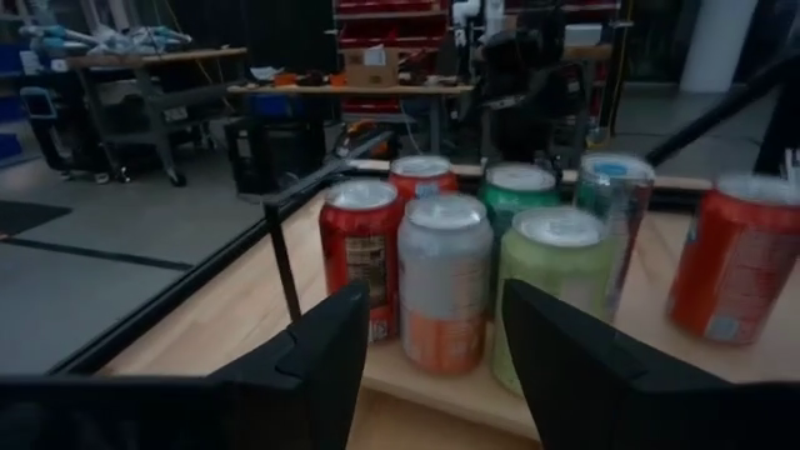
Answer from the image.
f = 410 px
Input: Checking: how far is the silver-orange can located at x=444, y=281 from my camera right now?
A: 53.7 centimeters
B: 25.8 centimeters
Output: B
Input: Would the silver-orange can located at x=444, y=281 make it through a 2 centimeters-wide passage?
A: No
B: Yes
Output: A
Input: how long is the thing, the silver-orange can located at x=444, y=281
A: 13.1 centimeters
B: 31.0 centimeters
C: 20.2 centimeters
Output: A
